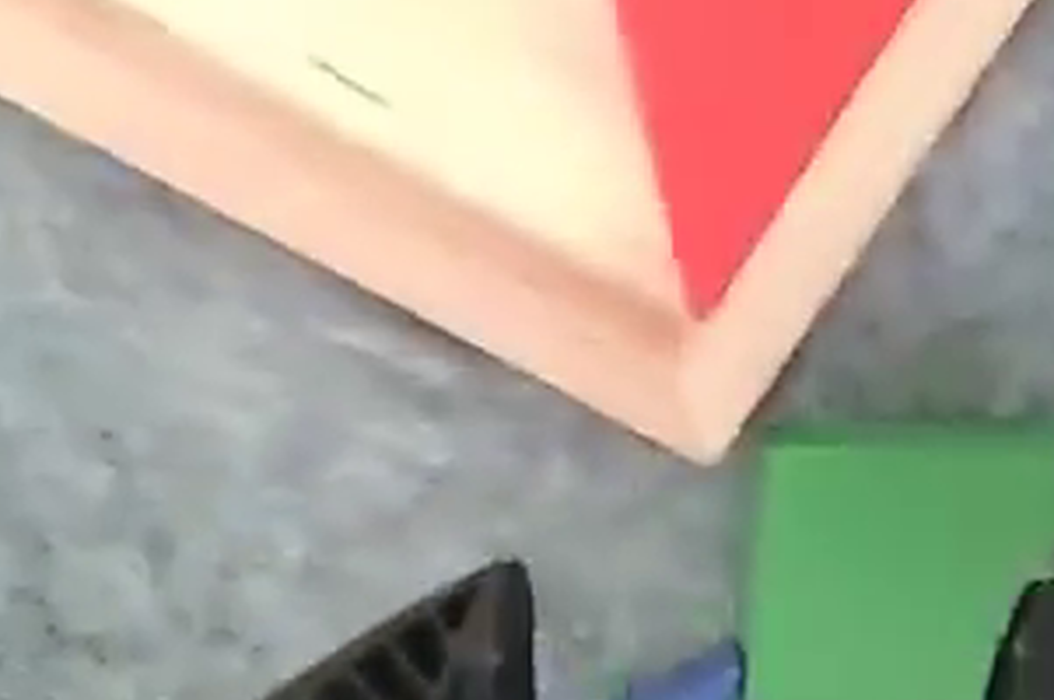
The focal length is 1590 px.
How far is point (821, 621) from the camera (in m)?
0.183
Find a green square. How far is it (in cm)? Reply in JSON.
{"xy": [905, 561], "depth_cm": 18.1}
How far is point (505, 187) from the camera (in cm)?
16.8
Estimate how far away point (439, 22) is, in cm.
16.2
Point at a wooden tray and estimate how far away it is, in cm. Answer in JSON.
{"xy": [166, 138], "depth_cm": 15.9}
